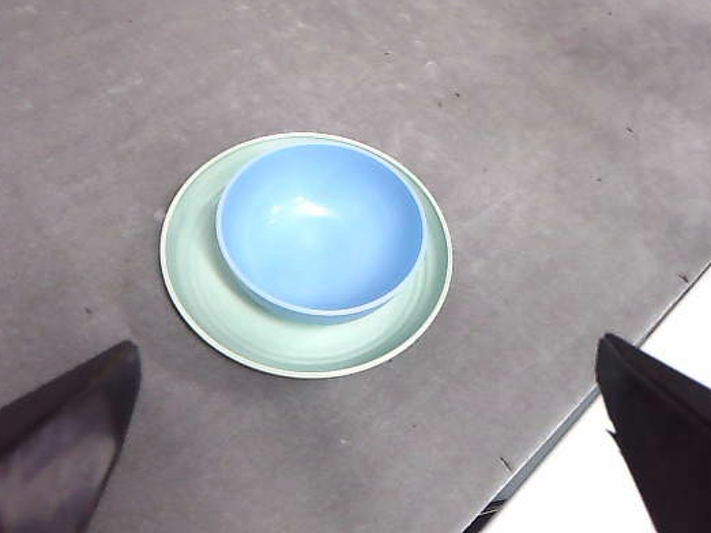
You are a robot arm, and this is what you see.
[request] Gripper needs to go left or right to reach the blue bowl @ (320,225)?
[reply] Should be left.
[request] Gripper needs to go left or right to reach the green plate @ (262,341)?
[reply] Should be left.
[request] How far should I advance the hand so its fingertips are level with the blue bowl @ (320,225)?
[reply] The blue bowl @ (320,225) is 12.7 inches ahead.
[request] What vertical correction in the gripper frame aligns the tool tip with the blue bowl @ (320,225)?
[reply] Move the gripper 4.1 inches down.
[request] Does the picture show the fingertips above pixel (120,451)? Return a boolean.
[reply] True.
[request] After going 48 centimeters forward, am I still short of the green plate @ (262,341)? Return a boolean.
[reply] false
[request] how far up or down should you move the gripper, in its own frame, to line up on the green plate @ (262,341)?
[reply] Move the gripper 6.0 inches down.
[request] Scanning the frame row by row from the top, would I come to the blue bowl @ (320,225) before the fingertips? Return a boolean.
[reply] True.
